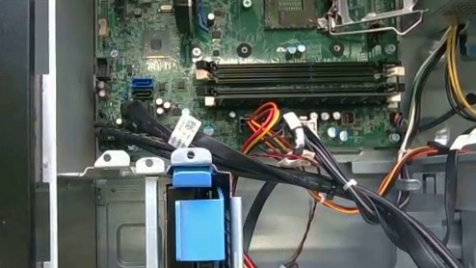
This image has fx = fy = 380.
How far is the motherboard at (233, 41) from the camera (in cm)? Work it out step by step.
Real size ~ 24.2 cm
Edges: (97, 41), (396, 41)
Size in the image = 396 - 97 = 299 px
Distance = focal length * real size / size in the image = 380 * 24.2 / 299 = 30.8 cm
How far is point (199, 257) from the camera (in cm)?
16.4
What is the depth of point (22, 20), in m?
0.151
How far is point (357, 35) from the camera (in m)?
0.308
